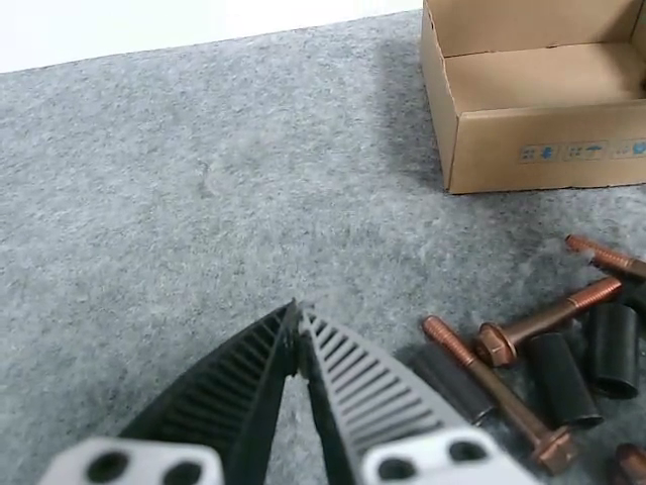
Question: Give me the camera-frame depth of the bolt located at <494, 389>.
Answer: About 0.18 meters.

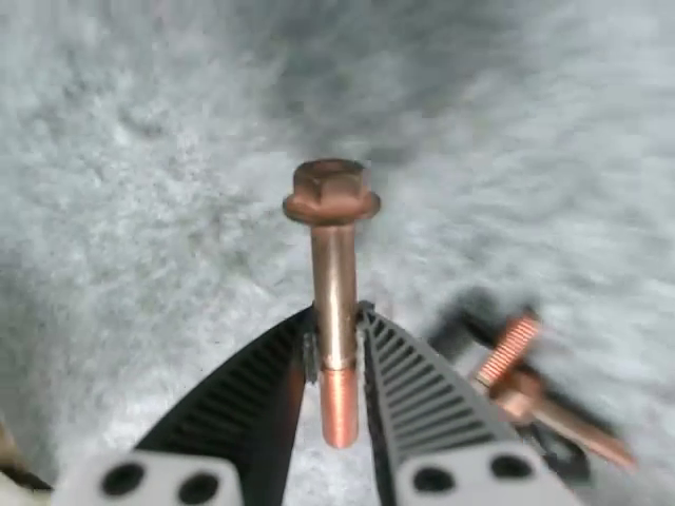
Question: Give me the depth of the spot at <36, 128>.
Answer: About 0.14 meters.

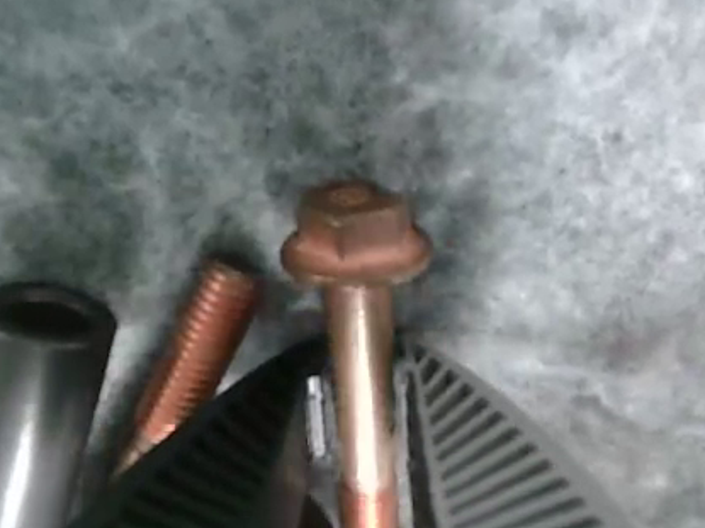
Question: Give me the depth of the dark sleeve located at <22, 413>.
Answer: About 0.10 meters.

